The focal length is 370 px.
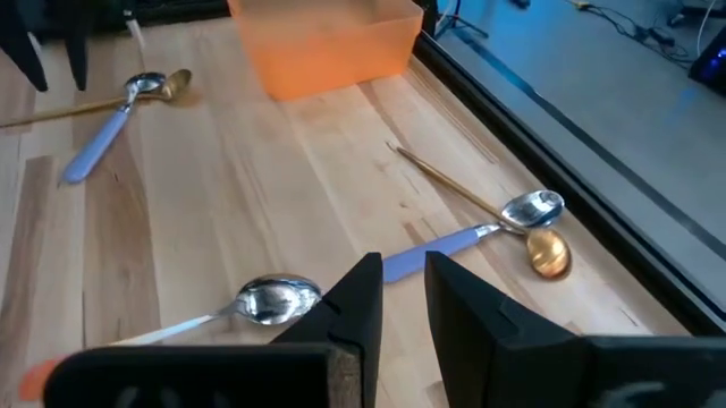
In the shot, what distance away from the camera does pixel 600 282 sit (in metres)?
0.268

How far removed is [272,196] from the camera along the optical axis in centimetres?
30.3

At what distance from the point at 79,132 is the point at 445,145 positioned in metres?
0.340

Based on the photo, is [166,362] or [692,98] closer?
[166,362]

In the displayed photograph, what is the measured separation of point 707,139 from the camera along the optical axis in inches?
70.87

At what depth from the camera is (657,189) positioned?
1.563 m

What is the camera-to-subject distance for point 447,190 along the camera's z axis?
0.318 meters

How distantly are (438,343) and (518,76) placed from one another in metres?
2.281

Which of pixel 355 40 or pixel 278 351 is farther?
pixel 355 40

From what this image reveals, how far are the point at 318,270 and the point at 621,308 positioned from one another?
21.4cm

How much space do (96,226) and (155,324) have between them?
0.101 metres

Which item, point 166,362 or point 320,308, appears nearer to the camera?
point 166,362

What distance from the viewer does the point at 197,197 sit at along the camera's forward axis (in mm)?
297

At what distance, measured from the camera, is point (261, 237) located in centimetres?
27.6

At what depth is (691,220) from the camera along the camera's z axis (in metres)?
1.464

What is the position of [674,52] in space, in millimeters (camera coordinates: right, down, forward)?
(1966, -982, 2356)

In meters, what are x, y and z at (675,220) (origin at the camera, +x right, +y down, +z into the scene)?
(1.223, 0.064, 1.460)

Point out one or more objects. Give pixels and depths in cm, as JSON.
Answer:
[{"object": "orange-handled spoon", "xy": [276, 299], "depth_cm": 24.0}]
